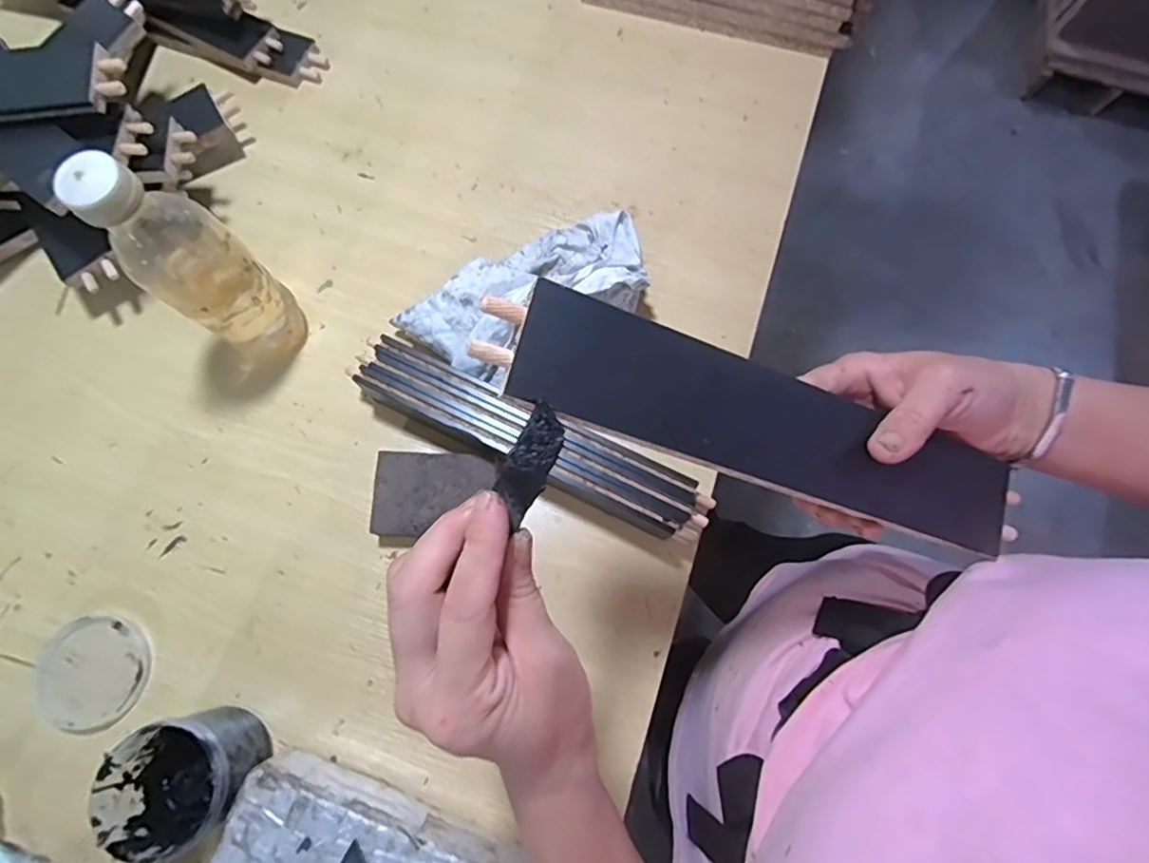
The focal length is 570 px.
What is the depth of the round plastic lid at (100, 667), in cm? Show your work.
Edges: (91, 615), (91, 734)
Real span ≈ 9.3 cm
Span in the image = 734 - 615 = 119 px
Depth = focal length · real span / span in the image = 570 · 9.3 / 119 = 44.5 cm
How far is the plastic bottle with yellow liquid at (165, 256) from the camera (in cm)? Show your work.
Edges: (56, 169), (307, 337)
Real span ≈ 23.2 cm
Span in the image = √((307 - 56)² + (337 - 169)²) = 302 px
Depth = focal length · real span / span in the image = 570 · 23.2 / 302 = 43.8 cm
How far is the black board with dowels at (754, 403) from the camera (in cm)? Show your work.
Edges: (518, 334), (1004, 511)
Real span ≈ 25.4 cm
Span in the image = √((1004 - 518)² + (511 - 334)²) = 517 px
Depth = focal length · real span / span in the image = 570 · 25.4 / 517 = 28.0 cm
